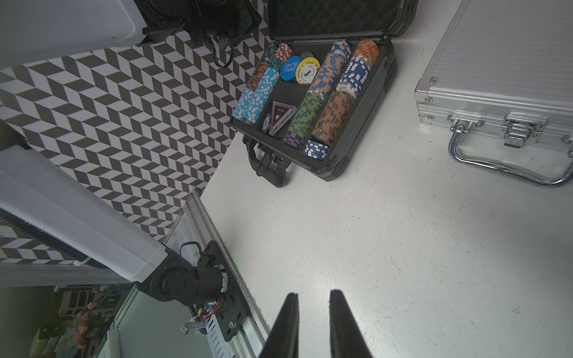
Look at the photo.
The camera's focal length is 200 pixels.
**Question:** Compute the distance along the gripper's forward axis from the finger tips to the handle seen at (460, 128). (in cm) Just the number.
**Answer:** 17.1

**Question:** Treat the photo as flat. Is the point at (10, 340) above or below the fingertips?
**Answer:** below

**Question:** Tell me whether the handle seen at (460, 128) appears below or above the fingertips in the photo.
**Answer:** above

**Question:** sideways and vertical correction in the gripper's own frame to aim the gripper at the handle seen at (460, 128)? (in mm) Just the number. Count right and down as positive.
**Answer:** (+187, -37)

